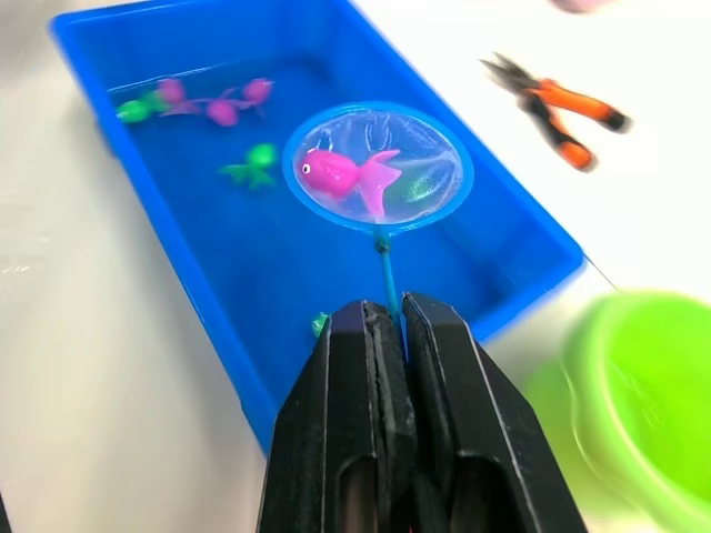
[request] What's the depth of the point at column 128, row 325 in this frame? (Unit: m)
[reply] 0.237
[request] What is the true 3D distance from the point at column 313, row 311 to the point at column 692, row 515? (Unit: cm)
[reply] 18.1
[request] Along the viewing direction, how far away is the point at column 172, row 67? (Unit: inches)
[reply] 12.2
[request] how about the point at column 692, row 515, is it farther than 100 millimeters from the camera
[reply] Yes.
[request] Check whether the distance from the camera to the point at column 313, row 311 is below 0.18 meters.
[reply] No.
